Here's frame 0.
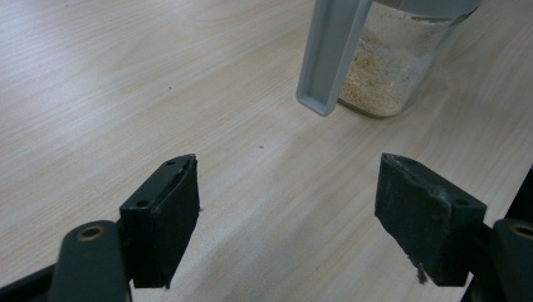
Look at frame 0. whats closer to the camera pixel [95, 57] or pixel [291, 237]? pixel [291, 237]
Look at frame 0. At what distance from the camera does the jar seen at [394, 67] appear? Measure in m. ~0.145 m
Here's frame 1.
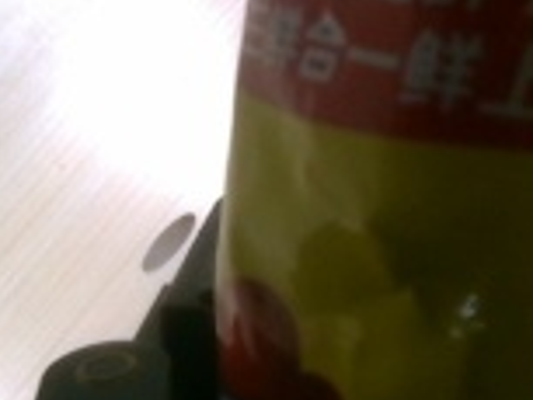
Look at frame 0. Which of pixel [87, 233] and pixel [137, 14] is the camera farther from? pixel [137, 14]
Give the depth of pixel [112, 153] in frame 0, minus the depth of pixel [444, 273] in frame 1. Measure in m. 0.100 m
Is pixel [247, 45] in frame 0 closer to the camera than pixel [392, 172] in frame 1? nope
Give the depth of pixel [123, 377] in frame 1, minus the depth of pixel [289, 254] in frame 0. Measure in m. -0.050 m
